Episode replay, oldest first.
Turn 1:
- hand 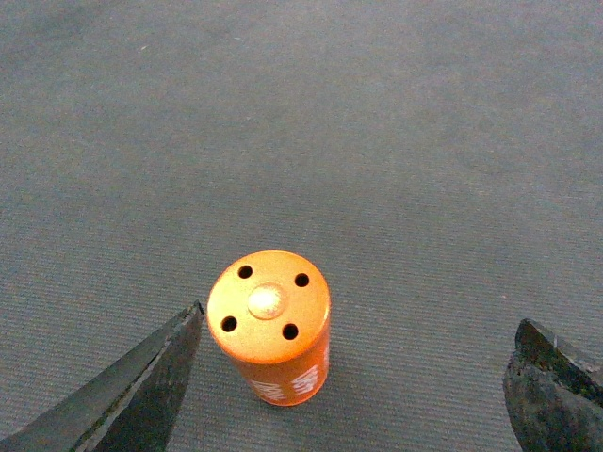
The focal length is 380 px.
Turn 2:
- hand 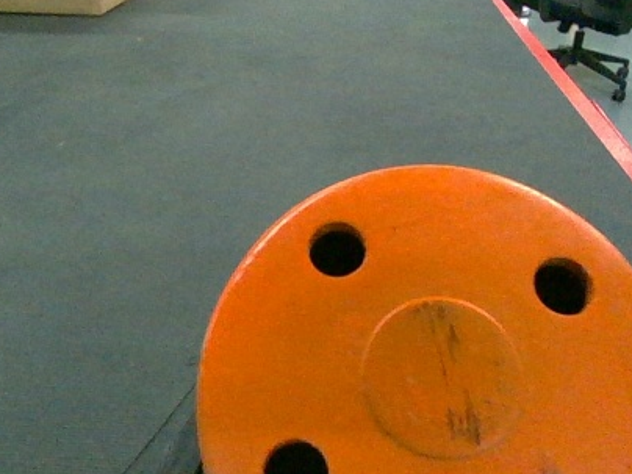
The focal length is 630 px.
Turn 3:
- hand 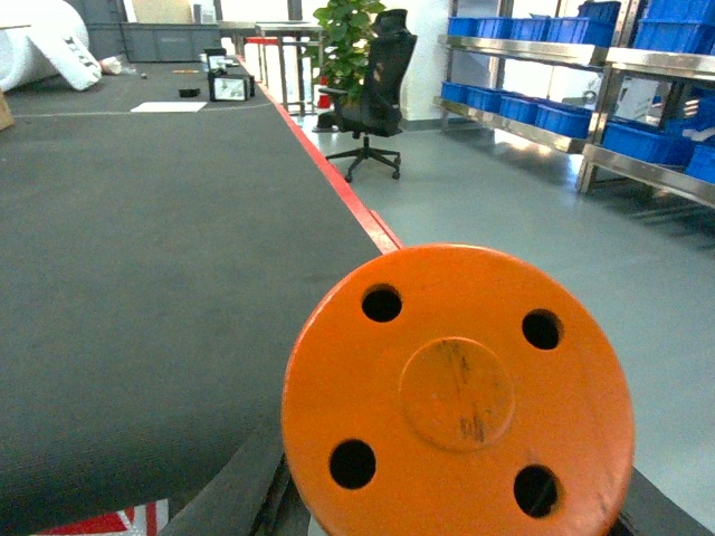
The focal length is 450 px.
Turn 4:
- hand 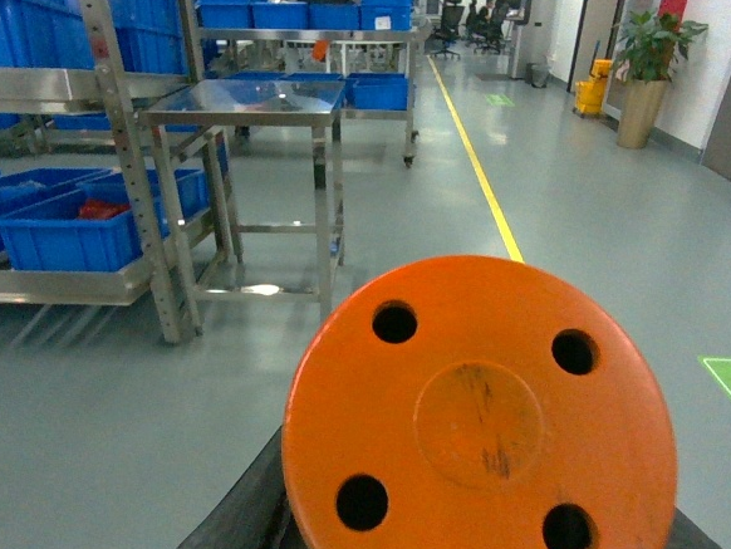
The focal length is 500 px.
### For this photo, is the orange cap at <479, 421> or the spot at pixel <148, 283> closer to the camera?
the orange cap at <479, 421>

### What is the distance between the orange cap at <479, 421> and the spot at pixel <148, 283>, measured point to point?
1673 mm

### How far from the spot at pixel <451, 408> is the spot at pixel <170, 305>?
1705 mm

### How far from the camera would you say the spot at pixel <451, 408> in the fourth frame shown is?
76 mm

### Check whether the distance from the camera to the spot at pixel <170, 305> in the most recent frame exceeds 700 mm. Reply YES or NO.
YES

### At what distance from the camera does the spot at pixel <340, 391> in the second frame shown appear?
72 mm

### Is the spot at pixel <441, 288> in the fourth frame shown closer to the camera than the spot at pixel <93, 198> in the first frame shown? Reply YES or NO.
YES

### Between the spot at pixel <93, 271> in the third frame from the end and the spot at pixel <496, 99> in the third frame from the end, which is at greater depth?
the spot at pixel <496, 99> in the third frame from the end

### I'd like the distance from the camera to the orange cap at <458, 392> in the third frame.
72 mm

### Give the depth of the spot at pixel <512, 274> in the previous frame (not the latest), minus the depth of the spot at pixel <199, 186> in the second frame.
-556 mm

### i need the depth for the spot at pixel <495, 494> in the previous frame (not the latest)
67 mm

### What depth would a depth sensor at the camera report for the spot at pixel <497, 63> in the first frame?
391 mm

